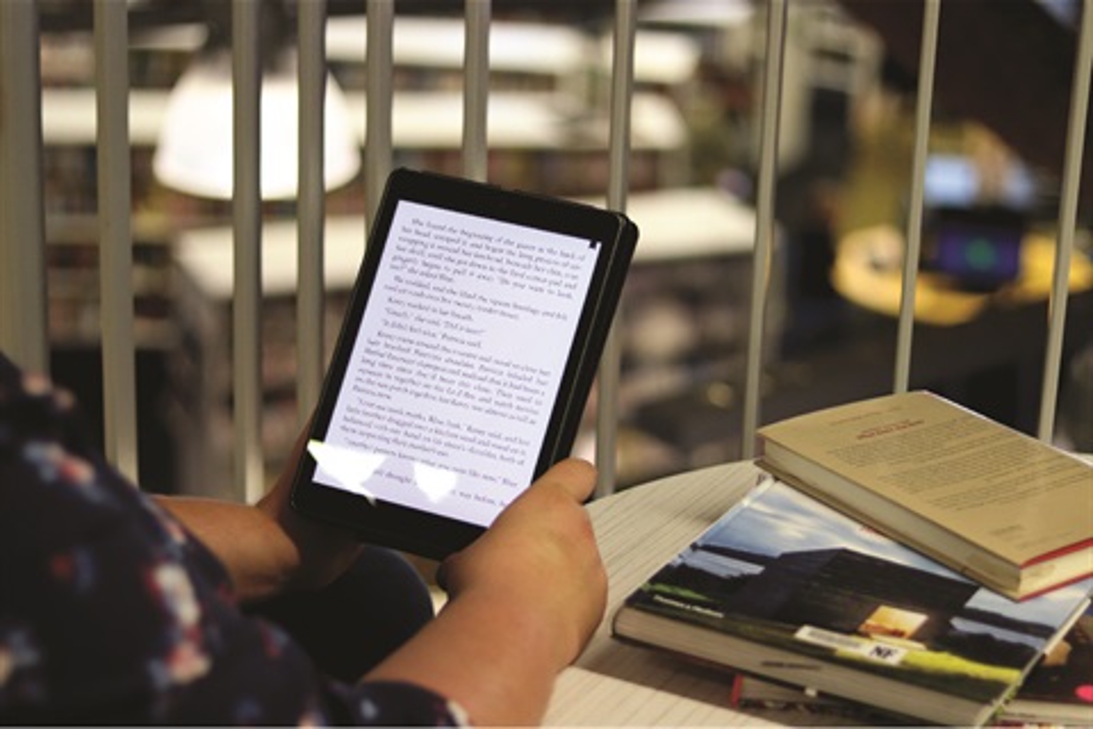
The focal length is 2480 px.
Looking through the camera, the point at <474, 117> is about 1.71 meters away.
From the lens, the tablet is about 1.28 meters away.
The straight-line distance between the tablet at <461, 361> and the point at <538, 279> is 0.06 meters.
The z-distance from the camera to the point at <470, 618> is 1.11 meters.
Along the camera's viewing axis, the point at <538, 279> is 1.28 meters out.
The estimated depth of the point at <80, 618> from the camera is 0.96 meters.
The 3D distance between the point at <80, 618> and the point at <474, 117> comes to 0.81 meters.
